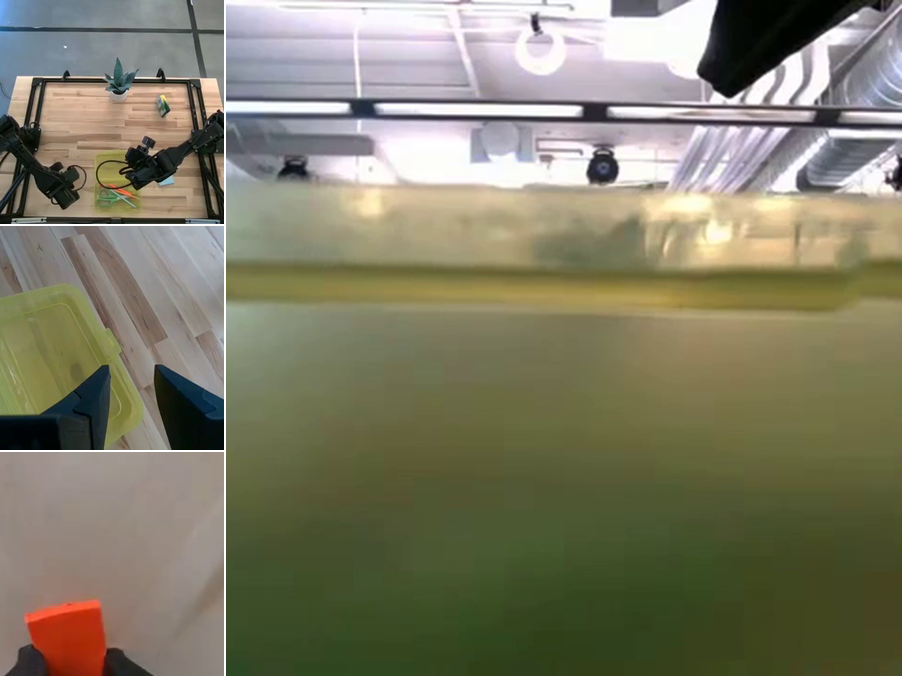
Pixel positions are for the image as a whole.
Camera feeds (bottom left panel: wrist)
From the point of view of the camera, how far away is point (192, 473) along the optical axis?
0.413 ft

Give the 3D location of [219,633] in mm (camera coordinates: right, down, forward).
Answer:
(35, 23, 130)

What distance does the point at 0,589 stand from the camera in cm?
11.5

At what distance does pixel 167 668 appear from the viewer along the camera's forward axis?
12.7cm

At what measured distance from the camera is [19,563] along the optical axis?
116 mm

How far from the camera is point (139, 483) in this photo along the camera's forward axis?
0.12 m

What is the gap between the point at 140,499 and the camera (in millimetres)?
123

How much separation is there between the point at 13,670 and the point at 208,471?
0.281ft

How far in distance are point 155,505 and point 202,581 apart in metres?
0.03

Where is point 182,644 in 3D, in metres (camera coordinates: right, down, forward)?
(0.023, 0.027, 0.128)

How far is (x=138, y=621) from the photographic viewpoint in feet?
0.41

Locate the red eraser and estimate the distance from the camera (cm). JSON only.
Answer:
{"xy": [67, 669], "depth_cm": 9.5}

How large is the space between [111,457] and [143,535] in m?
0.03

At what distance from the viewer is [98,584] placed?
12.1 centimetres
